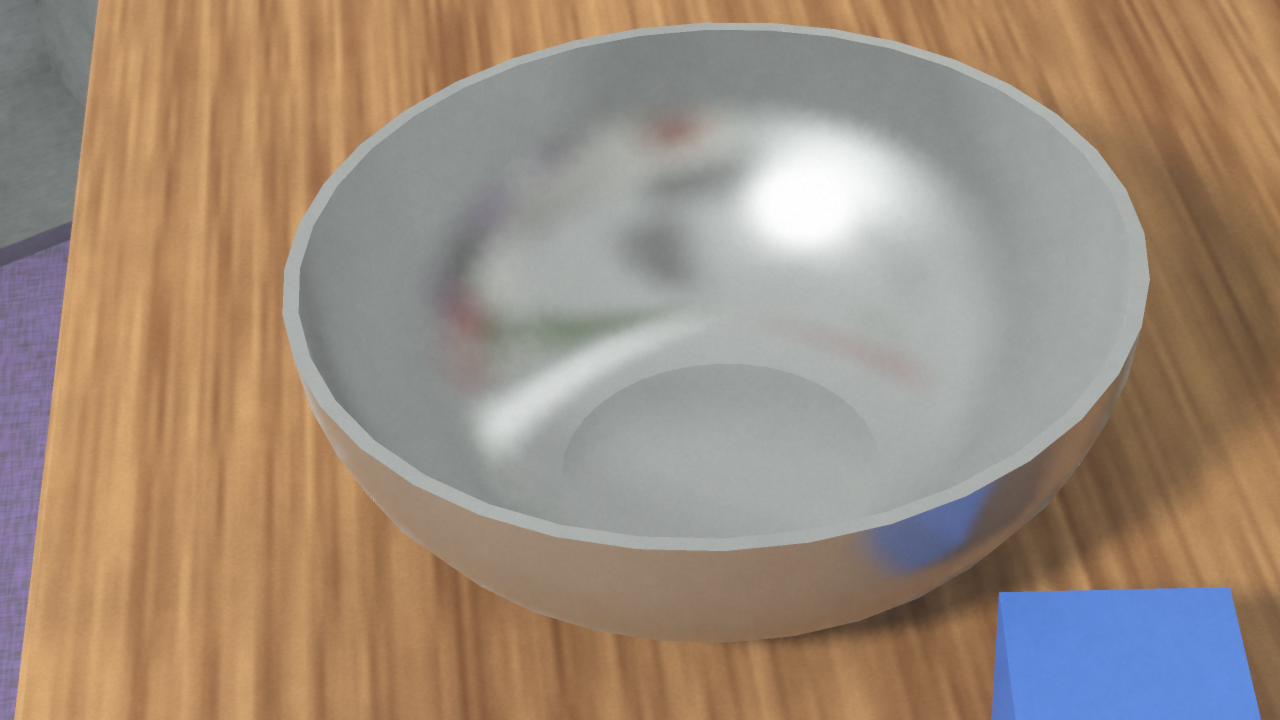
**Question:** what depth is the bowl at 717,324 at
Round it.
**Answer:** ~53 centimeters

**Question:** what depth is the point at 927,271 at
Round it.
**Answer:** ~52 centimeters

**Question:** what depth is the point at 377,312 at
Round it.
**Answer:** ~50 centimeters

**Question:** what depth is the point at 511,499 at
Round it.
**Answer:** ~49 centimeters

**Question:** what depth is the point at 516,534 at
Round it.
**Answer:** ~41 centimeters

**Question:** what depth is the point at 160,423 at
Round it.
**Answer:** ~53 centimeters

